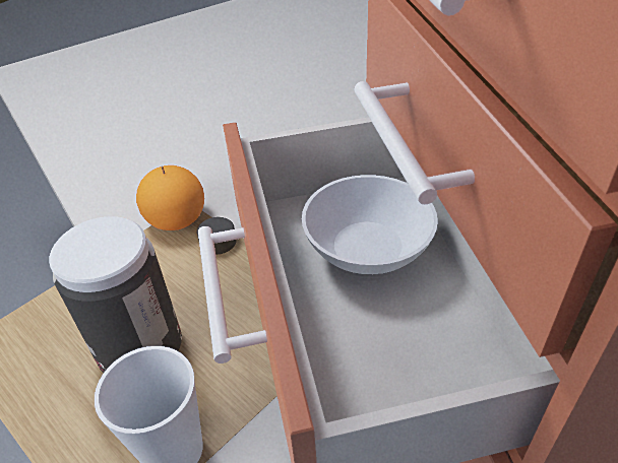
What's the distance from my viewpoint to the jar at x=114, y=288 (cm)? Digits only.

45.7

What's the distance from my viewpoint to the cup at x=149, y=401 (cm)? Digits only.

47.7

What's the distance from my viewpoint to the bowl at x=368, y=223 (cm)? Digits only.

50.5

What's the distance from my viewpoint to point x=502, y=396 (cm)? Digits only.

30.4

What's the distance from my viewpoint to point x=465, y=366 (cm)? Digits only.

39.8

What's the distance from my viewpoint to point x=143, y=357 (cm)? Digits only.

44.9

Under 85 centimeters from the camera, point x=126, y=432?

Yep

